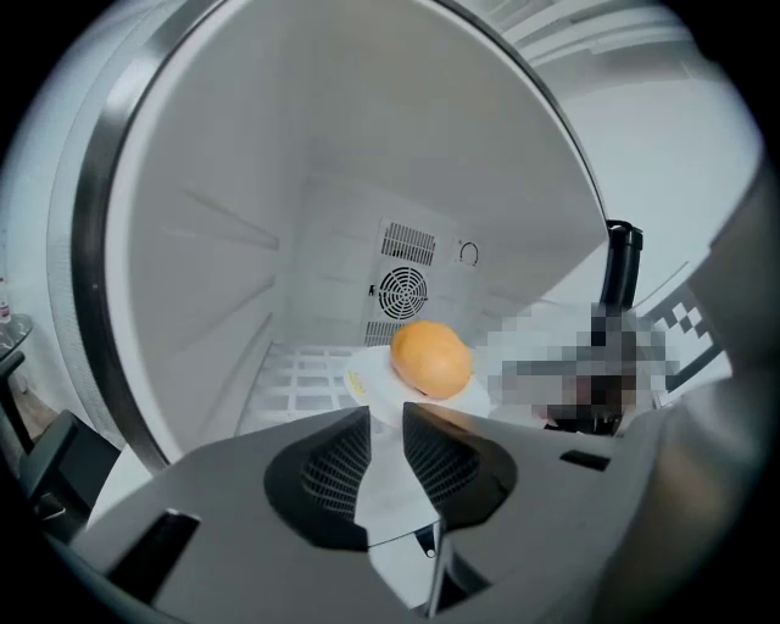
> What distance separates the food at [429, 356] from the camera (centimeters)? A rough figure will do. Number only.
15
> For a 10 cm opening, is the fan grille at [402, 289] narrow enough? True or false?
true
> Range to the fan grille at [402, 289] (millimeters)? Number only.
265
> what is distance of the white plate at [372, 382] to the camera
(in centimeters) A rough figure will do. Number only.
17
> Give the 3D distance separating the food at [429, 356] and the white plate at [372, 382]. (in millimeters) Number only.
64
